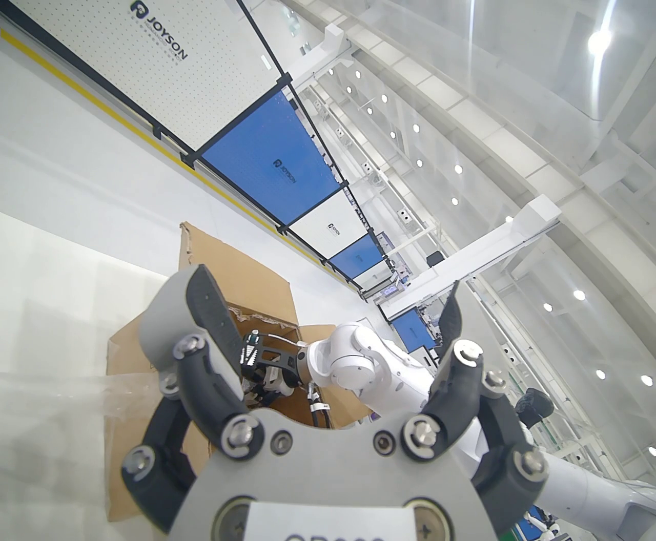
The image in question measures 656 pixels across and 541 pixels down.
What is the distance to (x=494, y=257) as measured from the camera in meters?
7.04

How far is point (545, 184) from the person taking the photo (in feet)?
21.10

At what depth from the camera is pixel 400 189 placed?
31.313 ft

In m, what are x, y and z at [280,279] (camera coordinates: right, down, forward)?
(-0.131, 0.020, 0.608)

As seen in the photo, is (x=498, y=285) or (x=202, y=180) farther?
(x=498, y=285)

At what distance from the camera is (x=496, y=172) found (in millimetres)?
7540

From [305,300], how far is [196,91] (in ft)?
7.36

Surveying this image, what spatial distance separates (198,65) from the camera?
171.0 cm

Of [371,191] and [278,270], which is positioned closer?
[278,270]

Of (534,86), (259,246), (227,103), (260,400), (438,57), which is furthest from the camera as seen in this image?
(438,57)

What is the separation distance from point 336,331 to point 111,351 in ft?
1.16

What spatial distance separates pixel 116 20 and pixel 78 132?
78.8 cm

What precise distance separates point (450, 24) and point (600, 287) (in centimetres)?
833.3

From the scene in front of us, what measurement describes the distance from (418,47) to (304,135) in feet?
26.21

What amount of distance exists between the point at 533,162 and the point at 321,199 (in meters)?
6.83

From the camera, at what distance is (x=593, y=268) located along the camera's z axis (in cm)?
628.5

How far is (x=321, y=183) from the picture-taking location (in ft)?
10.57

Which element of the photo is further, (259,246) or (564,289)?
(564,289)

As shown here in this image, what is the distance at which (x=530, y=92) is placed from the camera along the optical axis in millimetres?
5581

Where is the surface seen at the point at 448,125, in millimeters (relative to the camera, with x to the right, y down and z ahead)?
(3782, -4818, 7862)

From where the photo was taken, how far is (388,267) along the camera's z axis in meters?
6.28

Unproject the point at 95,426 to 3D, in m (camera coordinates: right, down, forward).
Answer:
(-0.305, 0.198, 0.287)

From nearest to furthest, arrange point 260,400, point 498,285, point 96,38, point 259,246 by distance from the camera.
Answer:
point 260,400
point 96,38
point 259,246
point 498,285
